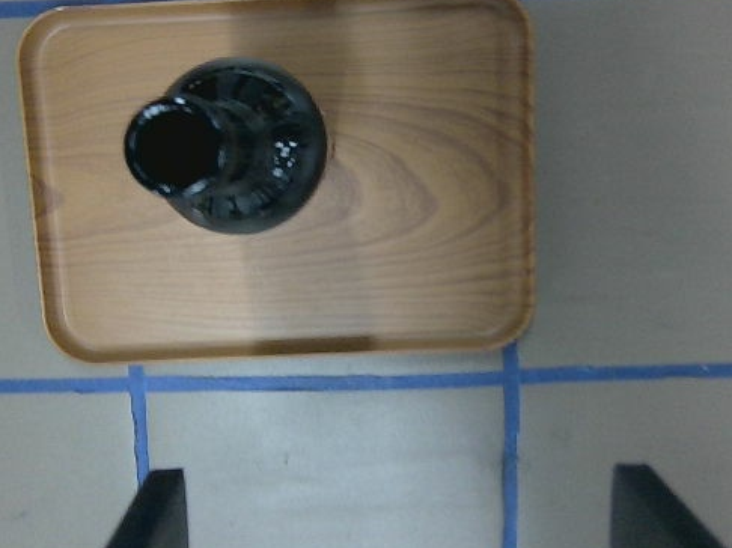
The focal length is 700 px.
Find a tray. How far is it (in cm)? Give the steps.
Location: (407, 253)
Endpoints: (31, 191), (531, 164)
Size in pixels = √((531 − 31)² + (191 − 164)²) = 501 px
Actual size ≈ 30.9 cm
Distance from the camera = focal length × actual size / size in pixels = 700 × 30.9 / 501 = 43.2 cm
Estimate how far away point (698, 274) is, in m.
0.437
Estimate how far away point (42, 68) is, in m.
0.426
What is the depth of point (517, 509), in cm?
45.9
